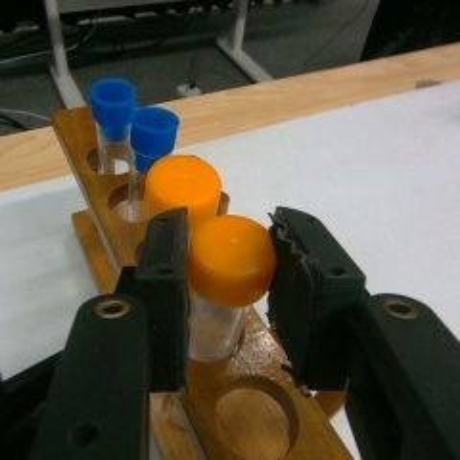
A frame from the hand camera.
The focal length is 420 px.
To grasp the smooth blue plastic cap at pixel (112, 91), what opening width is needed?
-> 1.6 centimetres
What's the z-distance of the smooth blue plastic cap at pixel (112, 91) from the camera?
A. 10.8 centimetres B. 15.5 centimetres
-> B. 15.5 centimetres
